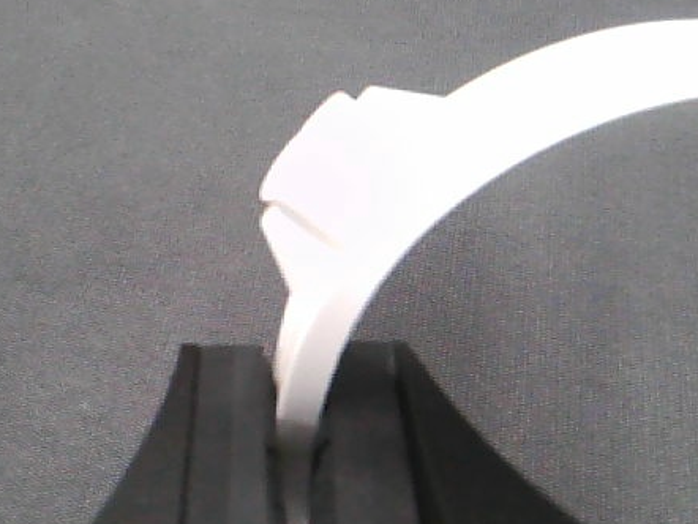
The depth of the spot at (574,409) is 33.4 centimetres.
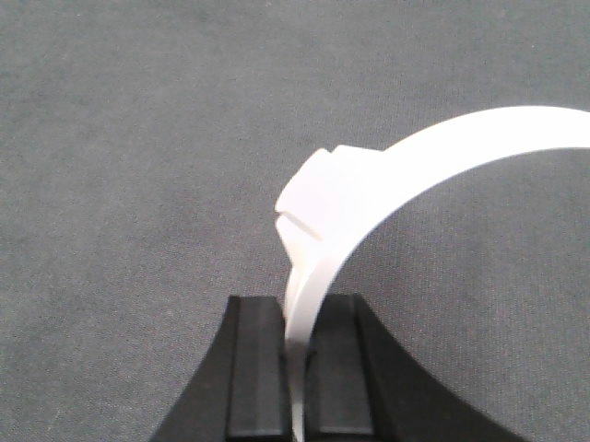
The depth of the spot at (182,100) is 46.8 centimetres.
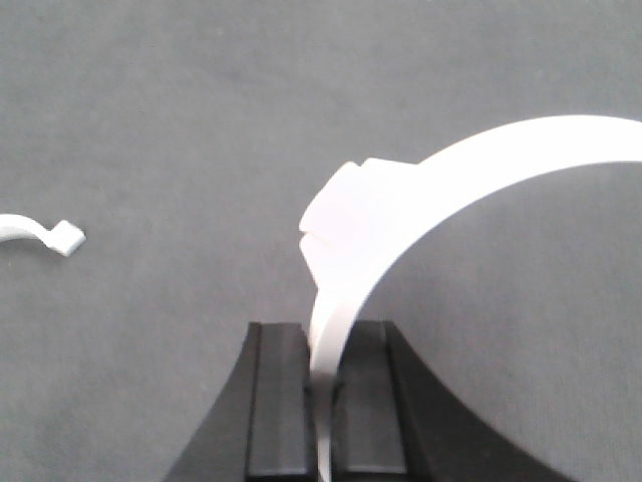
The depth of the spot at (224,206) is 45.9 centimetres.
